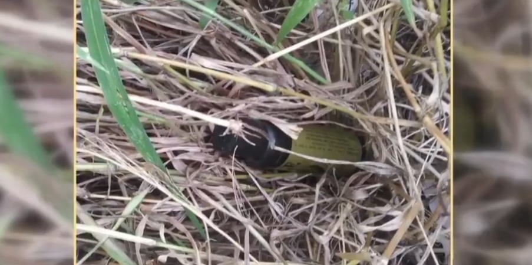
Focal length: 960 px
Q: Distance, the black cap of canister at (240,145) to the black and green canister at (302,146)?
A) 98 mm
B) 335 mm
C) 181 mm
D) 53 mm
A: D)
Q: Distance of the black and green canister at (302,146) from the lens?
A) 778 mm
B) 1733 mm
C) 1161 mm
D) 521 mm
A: A)
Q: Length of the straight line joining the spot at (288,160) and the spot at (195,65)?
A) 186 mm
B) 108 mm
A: B)
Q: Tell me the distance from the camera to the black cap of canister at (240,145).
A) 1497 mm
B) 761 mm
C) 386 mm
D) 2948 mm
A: B)
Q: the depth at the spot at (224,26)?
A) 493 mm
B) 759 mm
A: B)
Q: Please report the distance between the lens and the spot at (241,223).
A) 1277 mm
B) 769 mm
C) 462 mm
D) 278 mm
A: B)
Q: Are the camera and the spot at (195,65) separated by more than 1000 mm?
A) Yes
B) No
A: B)
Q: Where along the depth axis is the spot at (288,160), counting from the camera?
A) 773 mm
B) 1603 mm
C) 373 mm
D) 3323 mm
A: A)
